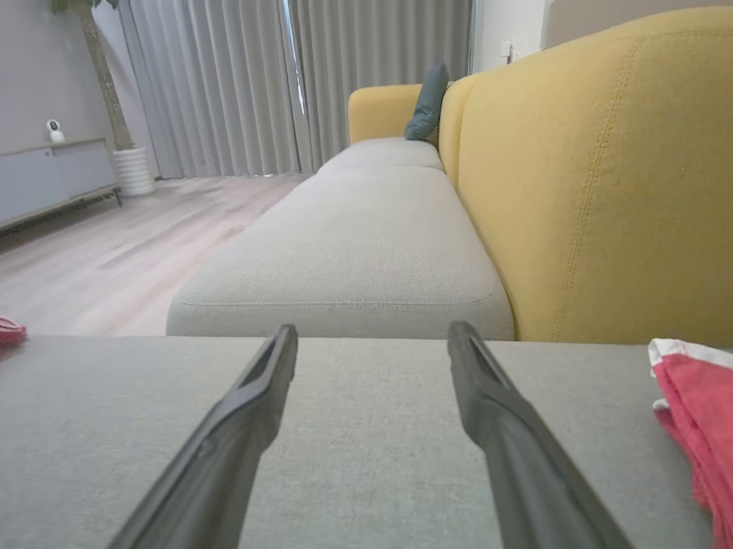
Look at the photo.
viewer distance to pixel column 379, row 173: 1.3 m
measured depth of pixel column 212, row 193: 3.1 m
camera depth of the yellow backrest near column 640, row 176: 0.4 m
